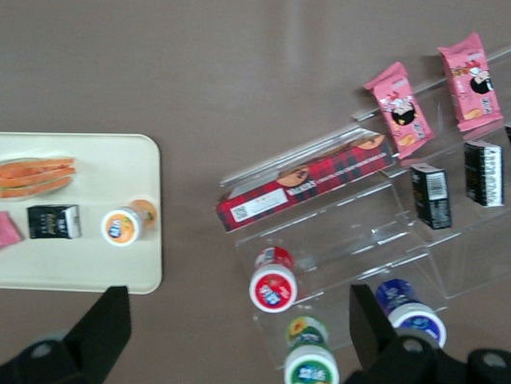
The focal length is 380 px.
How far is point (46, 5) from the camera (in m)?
0.59
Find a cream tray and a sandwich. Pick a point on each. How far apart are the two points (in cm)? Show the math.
Cream tray: pixel (98, 160), depth: about 61.1 cm
Sandwich: pixel (32, 175), depth: about 57.3 cm
Offset across the image: about 8.9 cm
Depth offset = 61.1 - 57.3 = 3.8 cm
Straight-line distance = sqrt(offset across the image^2 + depth offset^2) = sqrt(8.9^2 + 3.8^2) = 9.7 cm
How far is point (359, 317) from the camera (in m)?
0.12
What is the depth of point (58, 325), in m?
0.65
